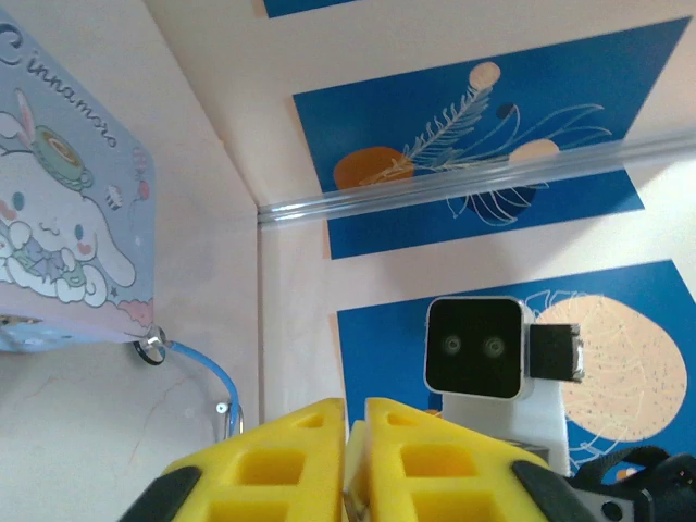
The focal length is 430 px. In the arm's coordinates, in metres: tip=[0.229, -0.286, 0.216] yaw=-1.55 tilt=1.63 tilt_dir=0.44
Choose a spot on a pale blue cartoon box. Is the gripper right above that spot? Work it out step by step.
Pale blue cartoon box: pixel (65, 218)
Spot straight below the gripper: left of the picture
Gap right in the picture ≈ -0.075 m, ignoring height (the point only appears right of the landing spot because of the viewpoint)
Gap up in the picture ≈ 0.104 m
Picture right, in the arm's axes = (cos(yaw), sin(yaw)) = (cos(-1.55), sin(-1.55)) = (0.021, -1.000)
Picture up, in the arm's axes = (-sin(yaw), cos(yaw)) = (1.000, 0.021)
Move = gap right · picture right + gap up · picture up = -0.075 · (0.021, -1.000) + 0.104 · (1.000, 0.021) = (0.102, 0.077) m
Goal = tip + move = (0.229, -0.286) + (0.102, 0.077) = (0.331, -0.209) m
Length of the move = √(0.102² + 0.077²) = 0.128 m
Lined up (within 0.02 m)? 0.128 ≥ 0.02, so no
